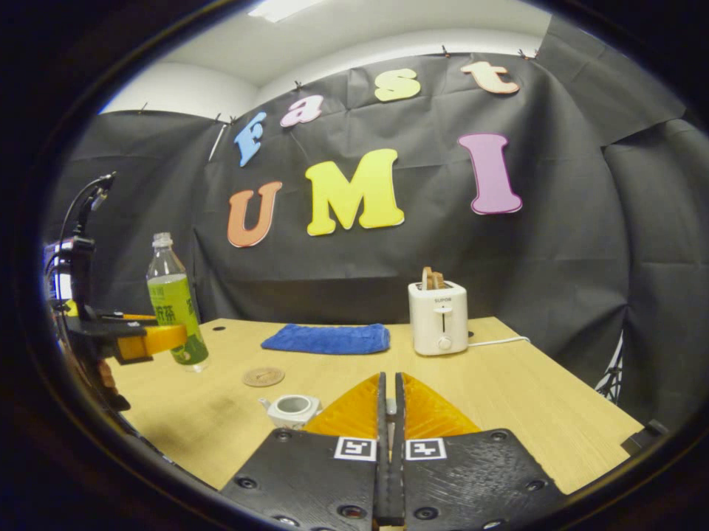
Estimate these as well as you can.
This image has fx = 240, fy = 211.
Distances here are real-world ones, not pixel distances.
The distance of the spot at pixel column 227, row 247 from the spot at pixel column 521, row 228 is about 1.195 meters.
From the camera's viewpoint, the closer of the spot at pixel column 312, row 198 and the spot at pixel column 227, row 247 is the spot at pixel column 312, row 198.
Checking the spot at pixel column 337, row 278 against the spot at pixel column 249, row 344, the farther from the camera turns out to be the spot at pixel column 337, row 278.
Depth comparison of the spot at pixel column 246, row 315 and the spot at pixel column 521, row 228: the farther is the spot at pixel column 246, row 315.
